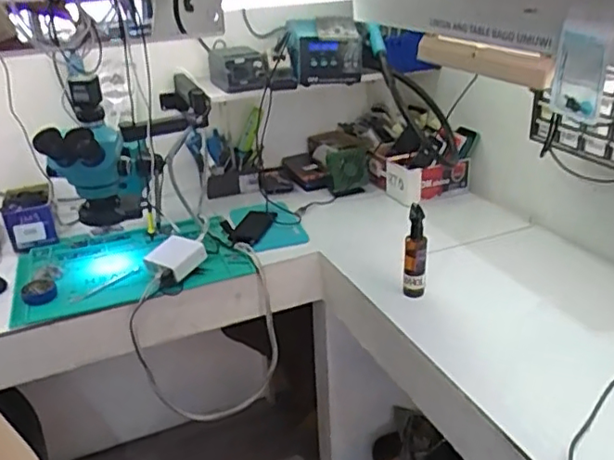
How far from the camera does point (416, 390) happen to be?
0.966 metres

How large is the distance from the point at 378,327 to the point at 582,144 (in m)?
0.463

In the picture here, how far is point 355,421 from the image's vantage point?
138.8cm

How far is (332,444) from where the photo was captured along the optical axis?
1.474m

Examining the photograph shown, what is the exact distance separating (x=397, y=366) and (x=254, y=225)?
0.470 m

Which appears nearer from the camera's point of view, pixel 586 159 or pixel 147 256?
pixel 586 159

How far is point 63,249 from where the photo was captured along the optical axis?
122.0 cm

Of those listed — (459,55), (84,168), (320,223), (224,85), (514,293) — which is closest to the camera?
(459,55)

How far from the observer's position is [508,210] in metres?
1.379

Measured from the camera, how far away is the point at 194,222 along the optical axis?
1236 mm

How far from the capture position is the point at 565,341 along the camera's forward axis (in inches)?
39.47

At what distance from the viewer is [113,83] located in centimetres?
124.2

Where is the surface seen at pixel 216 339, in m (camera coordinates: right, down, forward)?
(-0.260, 0.316, 1.723)

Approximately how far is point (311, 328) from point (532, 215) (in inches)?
21.75

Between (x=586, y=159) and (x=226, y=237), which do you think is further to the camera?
(x=226, y=237)

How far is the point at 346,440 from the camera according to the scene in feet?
4.717

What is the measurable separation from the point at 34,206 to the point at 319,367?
70.1 centimetres

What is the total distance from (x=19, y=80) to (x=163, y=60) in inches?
11.17

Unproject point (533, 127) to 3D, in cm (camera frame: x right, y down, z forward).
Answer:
(38.5, -17.4, 101.8)

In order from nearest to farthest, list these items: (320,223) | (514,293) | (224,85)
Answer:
1. (514,293)
2. (224,85)
3. (320,223)

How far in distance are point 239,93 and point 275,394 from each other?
1122 millimetres

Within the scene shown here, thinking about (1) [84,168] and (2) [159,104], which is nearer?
(1) [84,168]

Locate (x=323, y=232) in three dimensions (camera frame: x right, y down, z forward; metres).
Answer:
(0.035, 0.005, 1.289)
